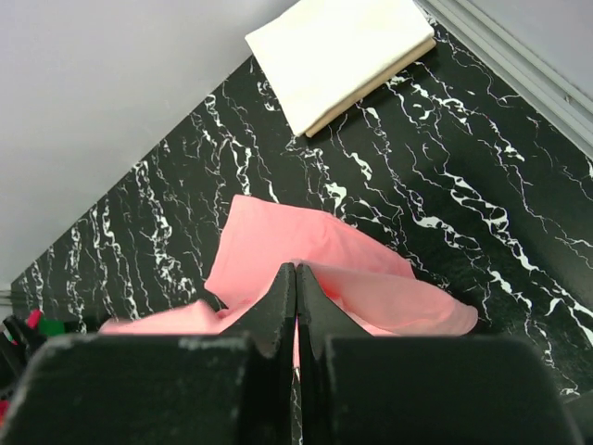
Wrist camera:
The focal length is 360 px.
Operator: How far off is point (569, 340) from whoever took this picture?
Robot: 14.4 inches
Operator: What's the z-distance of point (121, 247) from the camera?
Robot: 29.2 inches
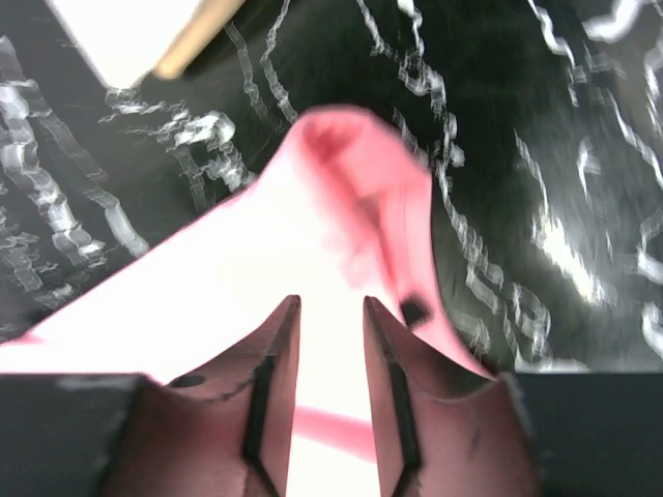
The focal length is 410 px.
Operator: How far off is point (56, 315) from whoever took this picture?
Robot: 12.0 inches
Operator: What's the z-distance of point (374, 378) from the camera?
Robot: 4.1 inches
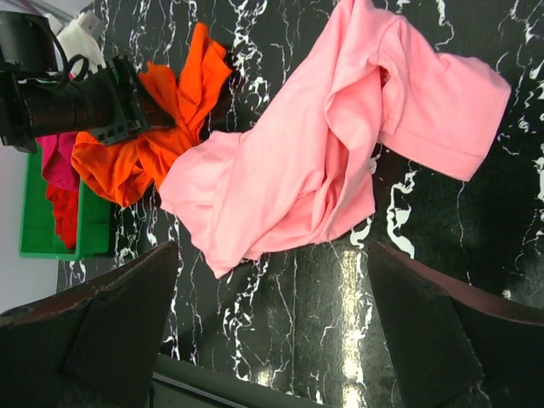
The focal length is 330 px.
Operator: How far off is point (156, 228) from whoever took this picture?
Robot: 21.0 inches
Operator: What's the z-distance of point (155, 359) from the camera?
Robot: 4.8 inches
